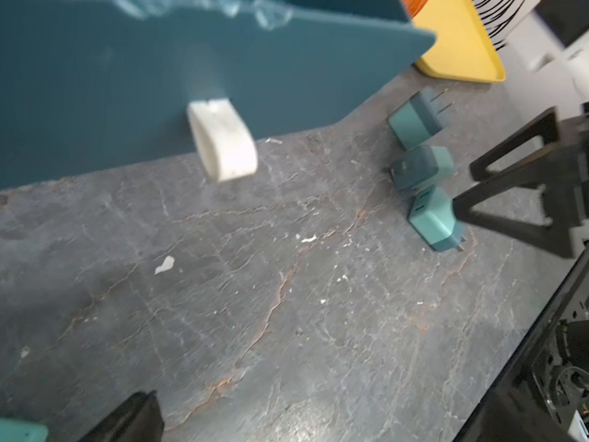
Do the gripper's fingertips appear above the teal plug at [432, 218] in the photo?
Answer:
No
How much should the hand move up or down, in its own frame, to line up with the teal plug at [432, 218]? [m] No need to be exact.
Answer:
0.06 m down
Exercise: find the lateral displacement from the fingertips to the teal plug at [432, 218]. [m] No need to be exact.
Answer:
0.10 m to the right
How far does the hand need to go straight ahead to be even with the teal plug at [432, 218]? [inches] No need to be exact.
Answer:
Approx. 8 in
